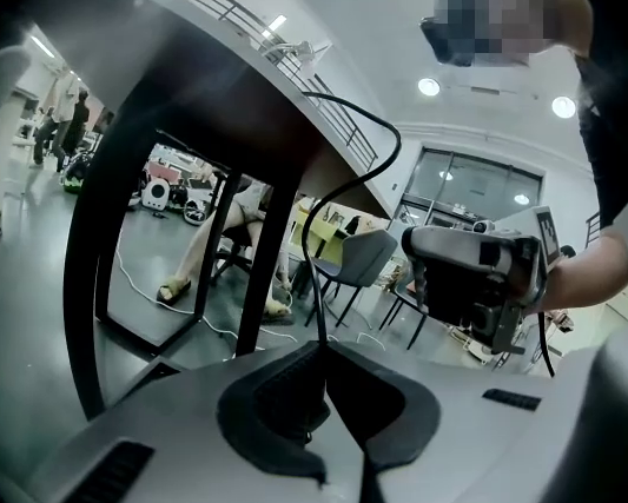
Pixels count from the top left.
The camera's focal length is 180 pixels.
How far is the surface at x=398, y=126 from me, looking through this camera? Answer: 4.17 m
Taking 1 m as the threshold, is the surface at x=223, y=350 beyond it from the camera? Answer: no
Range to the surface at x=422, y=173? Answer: 4.21 m
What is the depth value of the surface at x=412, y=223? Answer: 4.18 m
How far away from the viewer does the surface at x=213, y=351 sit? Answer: 0.65 m
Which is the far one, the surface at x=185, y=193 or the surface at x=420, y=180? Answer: the surface at x=420, y=180
